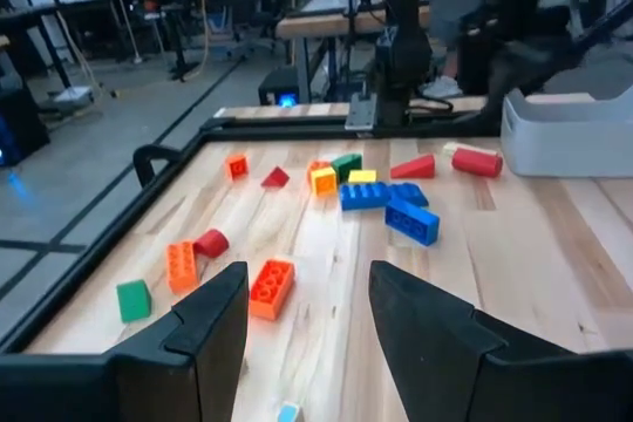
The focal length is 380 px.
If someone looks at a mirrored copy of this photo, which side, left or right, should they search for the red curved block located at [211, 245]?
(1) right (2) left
1

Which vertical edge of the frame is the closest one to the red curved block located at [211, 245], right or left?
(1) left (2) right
1

